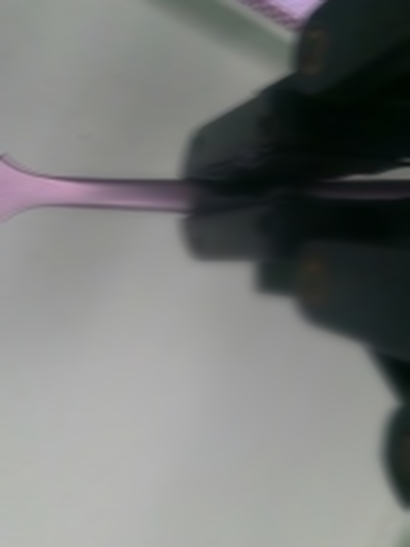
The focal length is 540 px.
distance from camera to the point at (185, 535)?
180 mm
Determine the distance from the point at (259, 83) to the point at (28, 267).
85 mm
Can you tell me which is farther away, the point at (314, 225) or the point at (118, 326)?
the point at (118, 326)
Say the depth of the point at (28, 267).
155 mm
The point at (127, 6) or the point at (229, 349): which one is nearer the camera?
the point at (127, 6)
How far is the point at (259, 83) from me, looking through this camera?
155 mm
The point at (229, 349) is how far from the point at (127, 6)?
104 mm
